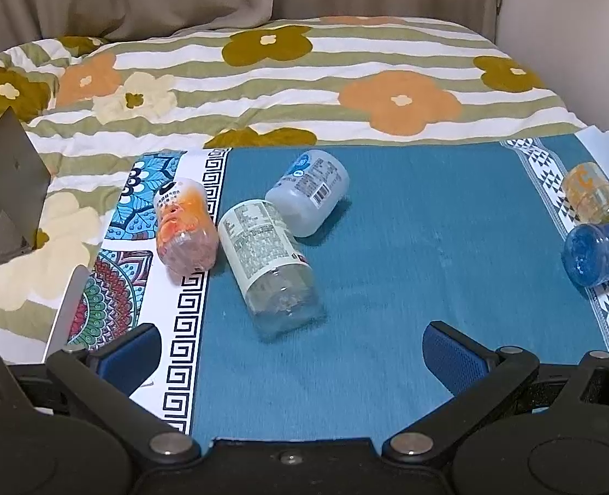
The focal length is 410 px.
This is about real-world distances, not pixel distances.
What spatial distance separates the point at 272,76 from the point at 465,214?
2.344 ft

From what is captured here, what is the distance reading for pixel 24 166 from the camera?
68.2 centimetres

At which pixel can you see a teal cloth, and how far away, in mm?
[409, 237], 409 mm

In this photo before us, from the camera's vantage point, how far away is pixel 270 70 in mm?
979

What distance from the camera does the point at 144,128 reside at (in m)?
0.870

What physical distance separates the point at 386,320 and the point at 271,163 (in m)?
0.246

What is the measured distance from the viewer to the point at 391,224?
0.419 m

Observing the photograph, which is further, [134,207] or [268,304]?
[134,207]

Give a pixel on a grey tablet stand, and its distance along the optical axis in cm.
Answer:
(5, 204), 56.9 cm

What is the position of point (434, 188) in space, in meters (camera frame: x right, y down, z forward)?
(0.151, -0.068, 0.451)

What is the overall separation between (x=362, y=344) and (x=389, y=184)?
0.661 feet

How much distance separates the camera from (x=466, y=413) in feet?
0.229

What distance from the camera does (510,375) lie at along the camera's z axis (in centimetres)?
8.3

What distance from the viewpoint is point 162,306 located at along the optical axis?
1.199ft

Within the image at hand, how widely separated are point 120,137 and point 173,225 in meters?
0.621

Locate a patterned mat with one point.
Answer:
[125,270]

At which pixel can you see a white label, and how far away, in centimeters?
(270, 267), 31.7 centimeters

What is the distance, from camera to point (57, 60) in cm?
111.7

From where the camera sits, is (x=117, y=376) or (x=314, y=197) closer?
(x=117, y=376)

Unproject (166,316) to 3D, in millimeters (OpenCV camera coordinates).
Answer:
(-127, 65, 359)

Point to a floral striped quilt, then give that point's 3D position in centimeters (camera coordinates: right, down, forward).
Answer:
(278, 84), at (-6.1, -39.6, 93.4)

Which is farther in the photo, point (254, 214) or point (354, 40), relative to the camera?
point (354, 40)
